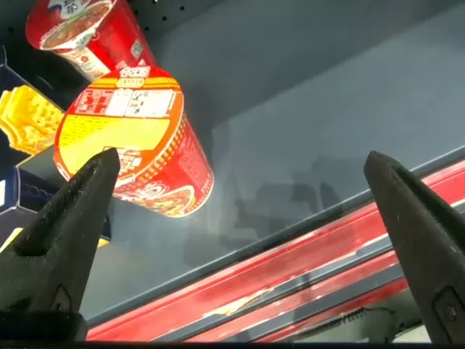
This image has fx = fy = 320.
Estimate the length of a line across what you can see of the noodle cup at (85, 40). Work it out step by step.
Physical size ≈ 10.6 cm
Edge pixels: (28, 40), (145, 40)
Size in the image = 145 - 28 = 117 px
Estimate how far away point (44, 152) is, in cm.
36.4
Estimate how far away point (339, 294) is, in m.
0.659
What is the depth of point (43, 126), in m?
0.345
